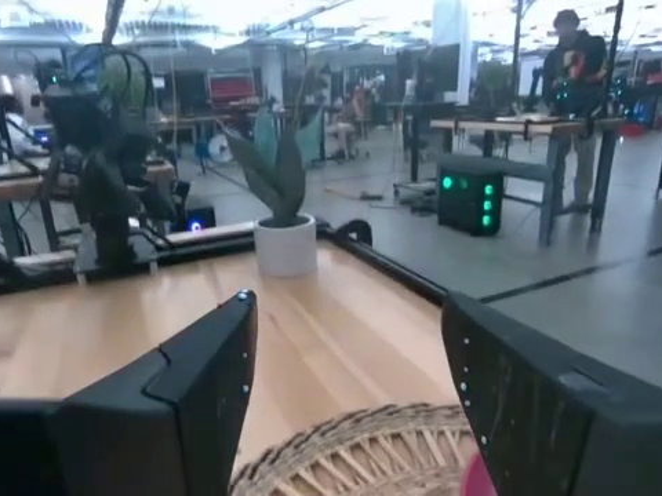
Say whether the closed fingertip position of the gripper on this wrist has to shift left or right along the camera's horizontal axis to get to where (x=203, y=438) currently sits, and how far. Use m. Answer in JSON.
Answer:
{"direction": "left", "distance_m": 0.024}

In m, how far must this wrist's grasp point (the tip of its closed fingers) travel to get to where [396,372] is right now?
0.344

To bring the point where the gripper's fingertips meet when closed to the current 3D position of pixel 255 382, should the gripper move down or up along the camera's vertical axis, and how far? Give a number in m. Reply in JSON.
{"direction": "down", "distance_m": 0.109}

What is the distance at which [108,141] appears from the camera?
546mm

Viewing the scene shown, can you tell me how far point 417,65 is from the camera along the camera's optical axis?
4.562m

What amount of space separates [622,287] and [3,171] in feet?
11.118

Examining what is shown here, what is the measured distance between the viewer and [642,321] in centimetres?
232.3

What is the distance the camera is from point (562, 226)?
12.746 ft

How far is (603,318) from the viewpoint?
2.346m

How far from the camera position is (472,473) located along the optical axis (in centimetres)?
27.7

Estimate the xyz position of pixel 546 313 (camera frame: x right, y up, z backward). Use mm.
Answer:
(1136, -347, -2426)

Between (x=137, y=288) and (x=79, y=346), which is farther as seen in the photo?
(x=137, y=288)

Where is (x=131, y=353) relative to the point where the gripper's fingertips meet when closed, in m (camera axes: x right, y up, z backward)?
(-0.219, -0.096, -0.357)

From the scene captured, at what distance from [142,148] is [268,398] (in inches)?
13.97

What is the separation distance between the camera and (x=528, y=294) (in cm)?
264.9

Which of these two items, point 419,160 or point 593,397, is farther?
point 419,160

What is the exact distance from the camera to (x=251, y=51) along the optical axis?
4.044 metres

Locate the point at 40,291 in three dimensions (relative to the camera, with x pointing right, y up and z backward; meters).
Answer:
(-0.432, -0.065, -0.632)

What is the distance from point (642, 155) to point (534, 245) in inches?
94.93

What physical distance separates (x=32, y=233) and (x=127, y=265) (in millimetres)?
1766

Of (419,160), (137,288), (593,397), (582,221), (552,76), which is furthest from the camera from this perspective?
(419,160)

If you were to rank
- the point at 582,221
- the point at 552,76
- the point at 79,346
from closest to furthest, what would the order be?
the point at 79,346 → the point at 552,76 → the point at 582,221

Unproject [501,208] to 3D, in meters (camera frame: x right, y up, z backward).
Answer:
(1.434, 0.334, -3.869)

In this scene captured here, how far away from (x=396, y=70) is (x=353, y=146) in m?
0.886

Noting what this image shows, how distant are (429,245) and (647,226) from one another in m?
1.872

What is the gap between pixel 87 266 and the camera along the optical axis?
0.665m
